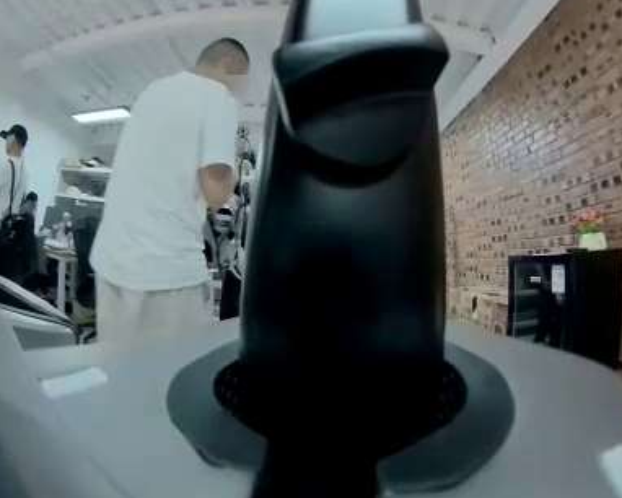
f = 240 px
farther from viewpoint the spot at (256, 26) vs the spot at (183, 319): The spot at (256, 26).
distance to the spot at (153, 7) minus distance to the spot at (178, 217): 39.7 centimeters.
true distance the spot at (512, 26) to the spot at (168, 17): 227.0 centimeters.
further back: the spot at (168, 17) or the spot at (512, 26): The spot at (168, 17).
